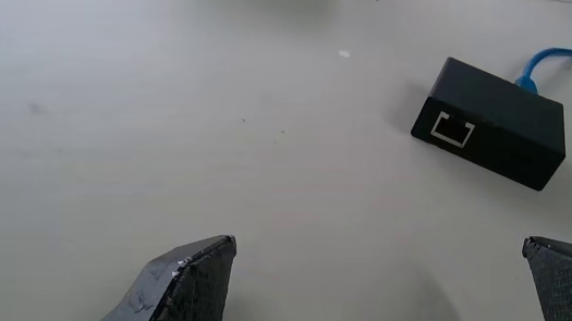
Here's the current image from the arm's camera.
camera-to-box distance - 16.9 centimetres
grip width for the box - 5.7 centimetres
